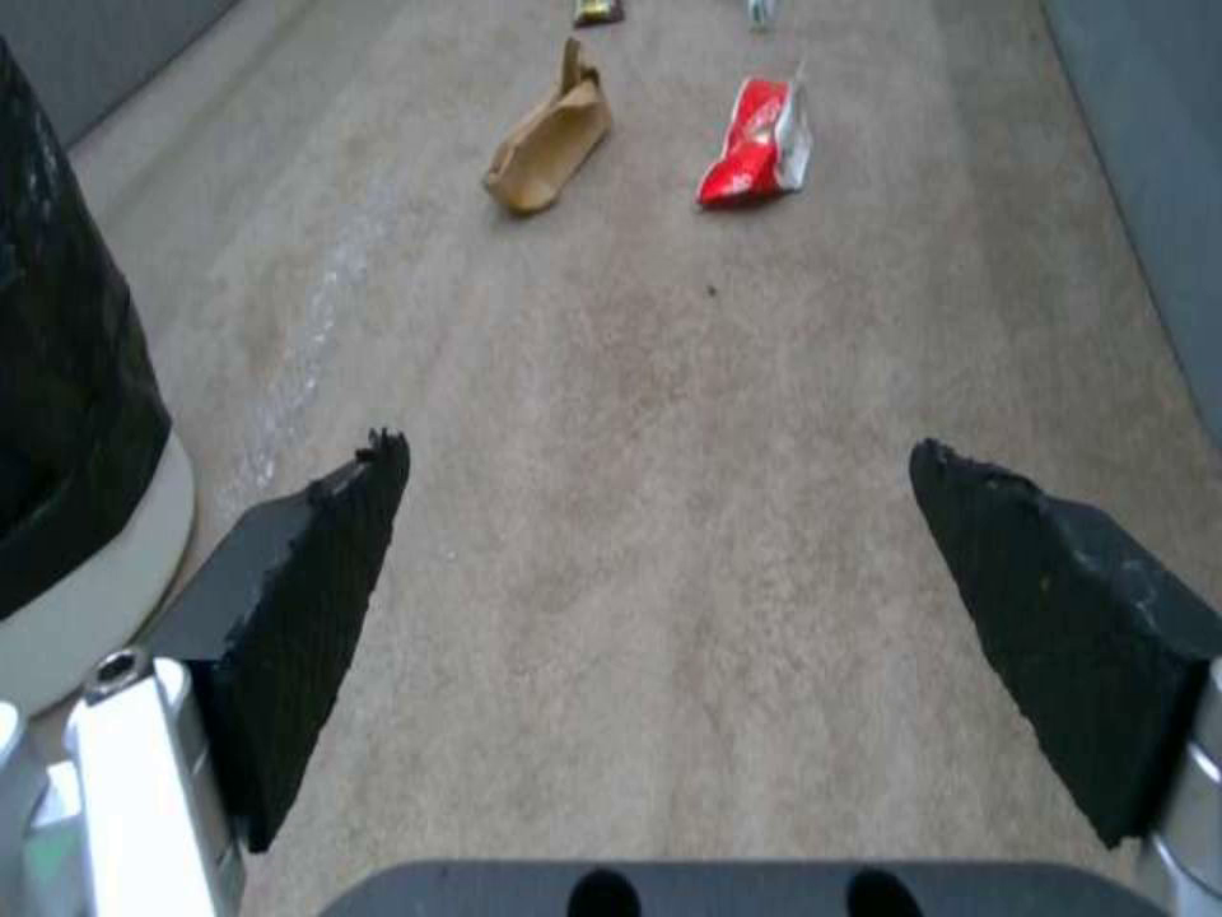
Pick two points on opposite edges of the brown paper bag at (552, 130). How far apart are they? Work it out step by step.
Real span ~ 7.1 cm
Opposite edges: (528, 115), (587, 153)
Span in the image = sqrt((587 - 528)**2 + (153 - 115)**2) = 70 px
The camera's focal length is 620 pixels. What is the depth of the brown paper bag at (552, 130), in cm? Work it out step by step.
Distance from the camera = focal length * real span / span in the image = 620 * 7.1 / 70 = 62.9 cm
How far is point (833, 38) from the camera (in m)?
0.783
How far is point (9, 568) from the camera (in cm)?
35.5
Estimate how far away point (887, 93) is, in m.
0.703
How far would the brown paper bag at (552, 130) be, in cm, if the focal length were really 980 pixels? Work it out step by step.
Distance from the camera = focal length * real span / span in the image = 980 * 7.1 / 70 = 99.4 cm
